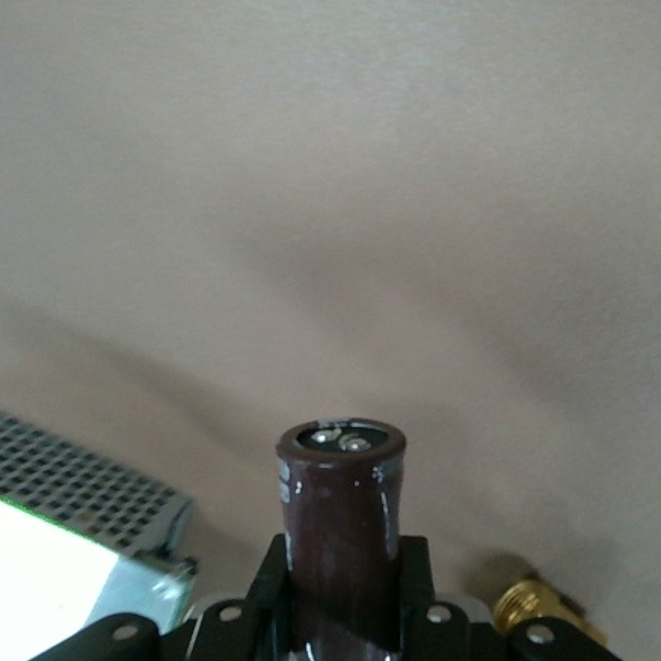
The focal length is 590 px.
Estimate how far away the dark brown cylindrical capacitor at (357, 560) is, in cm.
13.5
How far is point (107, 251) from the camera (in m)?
0.189
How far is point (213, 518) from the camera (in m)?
0.220
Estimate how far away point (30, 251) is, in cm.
19.2
